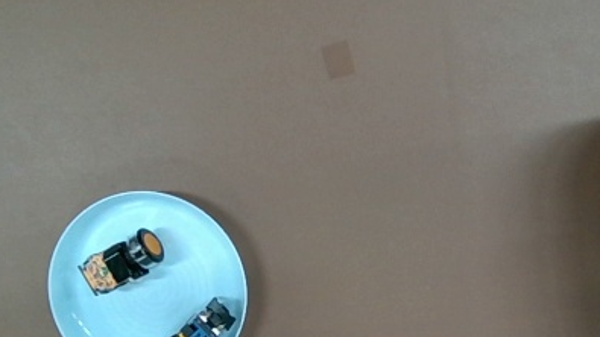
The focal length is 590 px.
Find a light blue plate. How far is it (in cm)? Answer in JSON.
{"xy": [110, 330], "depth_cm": 55.8}
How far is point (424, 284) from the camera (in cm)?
53.9
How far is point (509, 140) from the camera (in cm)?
51.9
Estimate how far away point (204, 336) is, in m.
0.520
